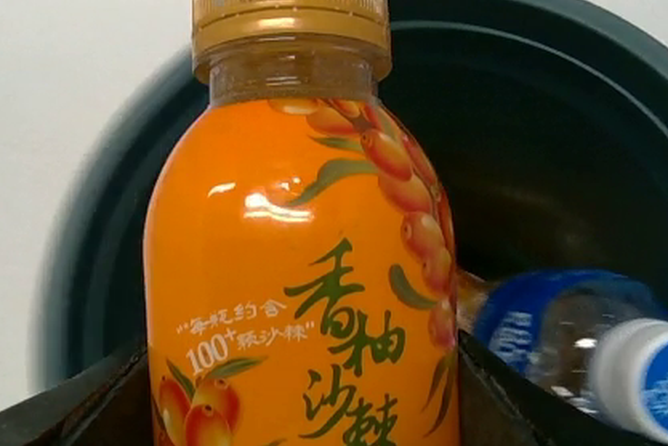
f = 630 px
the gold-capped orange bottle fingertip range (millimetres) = 53
